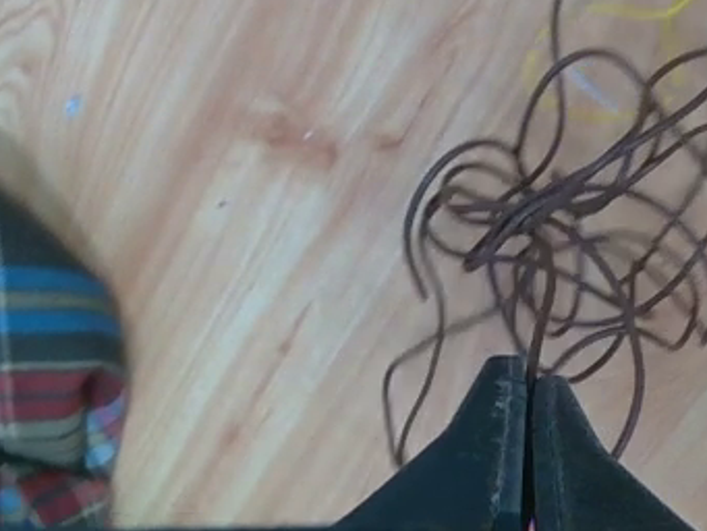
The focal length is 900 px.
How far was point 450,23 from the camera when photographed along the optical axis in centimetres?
27.0

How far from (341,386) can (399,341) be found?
26 millimetres

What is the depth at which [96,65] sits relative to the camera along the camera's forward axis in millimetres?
317

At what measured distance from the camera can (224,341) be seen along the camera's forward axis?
1.028ft

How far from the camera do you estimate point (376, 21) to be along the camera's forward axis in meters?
0.28

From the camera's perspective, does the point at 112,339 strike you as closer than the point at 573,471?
No

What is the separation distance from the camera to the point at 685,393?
257 mm

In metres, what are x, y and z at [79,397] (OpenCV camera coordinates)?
(-0.085, 0.042, 0.310)

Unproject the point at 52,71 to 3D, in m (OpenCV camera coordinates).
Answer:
(-0.098, -0.065, 0.324)

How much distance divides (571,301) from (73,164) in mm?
175

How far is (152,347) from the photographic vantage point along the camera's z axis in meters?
0.32

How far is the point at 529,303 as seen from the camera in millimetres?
272

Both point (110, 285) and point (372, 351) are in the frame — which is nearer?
point (372, 351)

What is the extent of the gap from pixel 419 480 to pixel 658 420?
189mm

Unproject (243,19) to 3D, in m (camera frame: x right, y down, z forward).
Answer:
(-0.033, -0.077, 0.295)

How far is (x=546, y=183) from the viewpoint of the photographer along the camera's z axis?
26.5 centimetres

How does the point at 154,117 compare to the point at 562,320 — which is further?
the point at 154,117

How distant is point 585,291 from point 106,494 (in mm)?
183

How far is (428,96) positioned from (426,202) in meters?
0.03

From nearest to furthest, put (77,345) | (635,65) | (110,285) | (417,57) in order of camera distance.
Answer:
(635,65)
(417,57)
(77,345)
(110,285)

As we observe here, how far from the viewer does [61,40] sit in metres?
0.32

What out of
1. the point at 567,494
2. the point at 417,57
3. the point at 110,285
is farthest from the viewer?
the point at 110,285

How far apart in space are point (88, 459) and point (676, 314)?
0.21 metres
